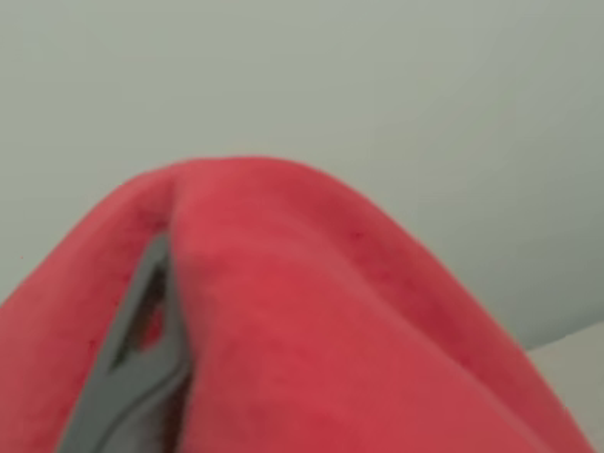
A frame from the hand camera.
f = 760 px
Which is nearest the camera out of the point at column 25, row 165 and the point at column 509, row 295? Answer: The point at column 25, row 165
Which is nearest the camera out of the point at column 402, row 134 and the point at column 521, row 211? Answer: The point at column 402, row 134
Which is nearest the camera out of the point at column 96, row 117 and the point at column 586, row 90? Answer: The point at column 96, row 117
